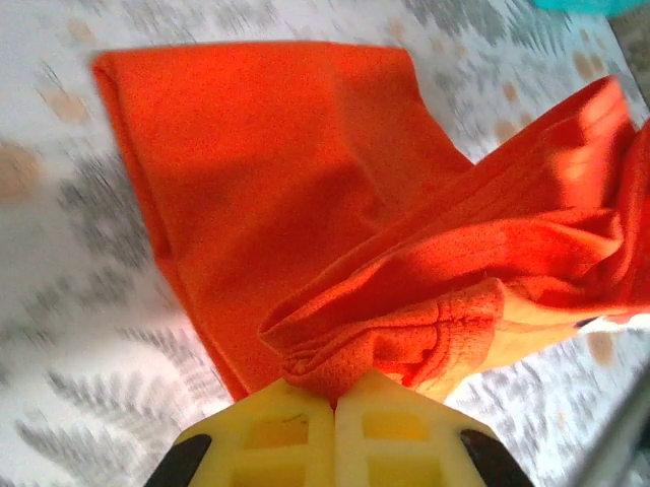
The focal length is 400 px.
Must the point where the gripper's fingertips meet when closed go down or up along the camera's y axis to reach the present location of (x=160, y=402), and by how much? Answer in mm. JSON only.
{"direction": "down", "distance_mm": 36}

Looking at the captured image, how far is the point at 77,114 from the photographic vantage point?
0.185 m

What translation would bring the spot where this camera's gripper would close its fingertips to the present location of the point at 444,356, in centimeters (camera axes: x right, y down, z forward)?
(2.6, -0.7, 0.1)

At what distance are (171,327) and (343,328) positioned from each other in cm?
12.4

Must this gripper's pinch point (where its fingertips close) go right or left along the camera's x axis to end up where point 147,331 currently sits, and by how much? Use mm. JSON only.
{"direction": "left", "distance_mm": 84}

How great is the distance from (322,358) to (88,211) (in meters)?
0.151

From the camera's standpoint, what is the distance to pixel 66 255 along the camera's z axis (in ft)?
0.558

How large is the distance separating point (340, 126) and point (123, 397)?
18.6 centimetres

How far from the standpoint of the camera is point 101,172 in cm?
18.4

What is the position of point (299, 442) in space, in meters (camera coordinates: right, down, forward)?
(-0.005, 0.036, 0.071)

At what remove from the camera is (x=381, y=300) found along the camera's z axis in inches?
3.91

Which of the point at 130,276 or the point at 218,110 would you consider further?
the point at 218,110

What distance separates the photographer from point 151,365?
0.176 m

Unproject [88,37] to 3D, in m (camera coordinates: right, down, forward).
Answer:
(-0.120, -0.104, 0.196)

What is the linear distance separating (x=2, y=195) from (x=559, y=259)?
0.215 meters

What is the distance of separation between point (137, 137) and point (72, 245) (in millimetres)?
60

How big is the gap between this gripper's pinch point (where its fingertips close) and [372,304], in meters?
0.022

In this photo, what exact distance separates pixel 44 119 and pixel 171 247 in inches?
3.16

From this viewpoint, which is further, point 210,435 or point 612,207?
point 612,207

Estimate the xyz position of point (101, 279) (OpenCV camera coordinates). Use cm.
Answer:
(-10.1, 1.6, 17.4)

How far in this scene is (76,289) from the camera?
0.169 m

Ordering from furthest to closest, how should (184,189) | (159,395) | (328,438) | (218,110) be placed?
(218,110) → (184,189) → (159,395) → (328,438)

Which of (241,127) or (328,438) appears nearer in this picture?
(328,438)

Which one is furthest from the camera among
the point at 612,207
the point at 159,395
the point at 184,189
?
the point at 184,189

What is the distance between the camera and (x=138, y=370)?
6.83 inches

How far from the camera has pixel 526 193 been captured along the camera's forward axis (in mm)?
139

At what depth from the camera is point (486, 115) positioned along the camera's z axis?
0.350 m
